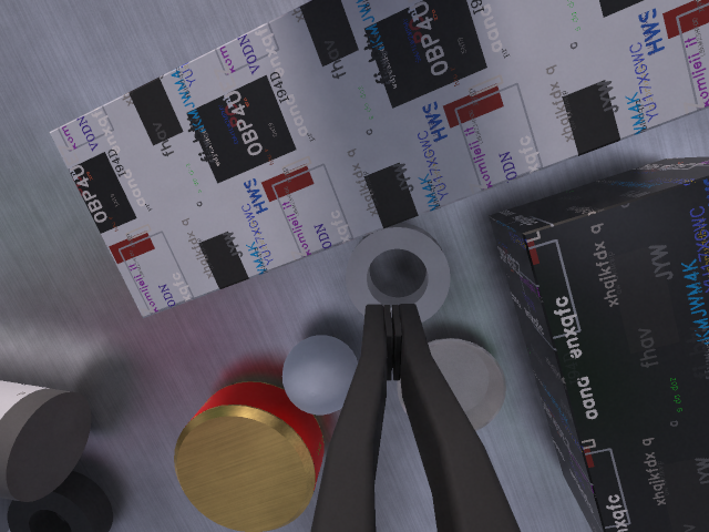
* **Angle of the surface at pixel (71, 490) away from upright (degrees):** 0
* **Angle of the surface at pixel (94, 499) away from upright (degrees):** 0
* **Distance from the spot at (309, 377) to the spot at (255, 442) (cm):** 5.6
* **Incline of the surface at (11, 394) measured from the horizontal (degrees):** 90
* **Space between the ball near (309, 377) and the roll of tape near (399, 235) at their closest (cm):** 2.0
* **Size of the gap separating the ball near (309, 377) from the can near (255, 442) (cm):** 1.1
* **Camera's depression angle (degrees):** 75
